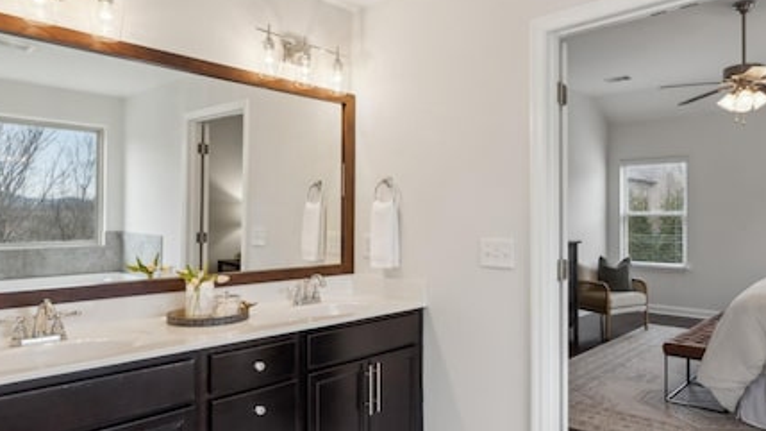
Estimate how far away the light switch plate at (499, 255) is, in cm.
238.5
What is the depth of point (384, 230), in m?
2.730
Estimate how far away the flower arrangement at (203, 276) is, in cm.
227.7
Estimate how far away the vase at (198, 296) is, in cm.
220.7
